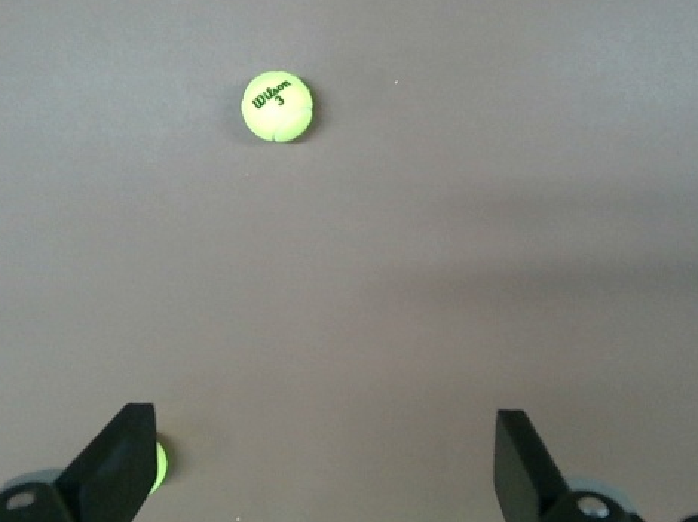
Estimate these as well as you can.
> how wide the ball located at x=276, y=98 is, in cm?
It measures about 6.6 cm.
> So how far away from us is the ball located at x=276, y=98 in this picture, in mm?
It's roughly 538 mm from the lens.
